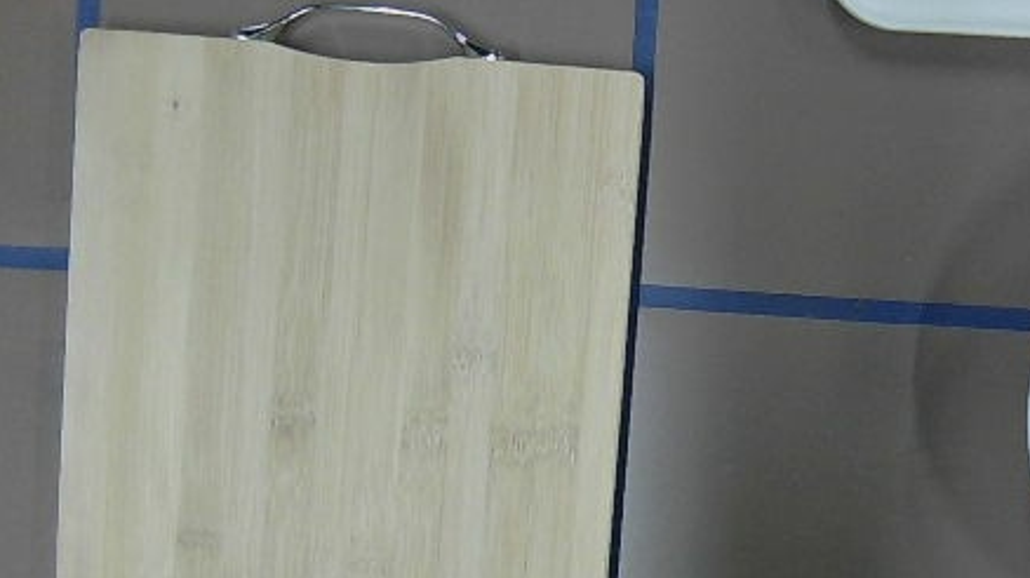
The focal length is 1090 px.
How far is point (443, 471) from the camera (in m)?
0.470
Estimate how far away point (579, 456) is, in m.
0.470
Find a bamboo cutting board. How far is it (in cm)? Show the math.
Pixel: (349, 271)
Edges: (63, 406), (614, 447)
Size in the image = sqrt((614 - 63)**2 + (447 - 406)**2) = 553 px
Physical size ~ 23.8 cm
Depth = focal length * physical size / size in the image = 1090 * 23.8 / 553 = 46.9 cm
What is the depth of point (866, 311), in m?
0.479
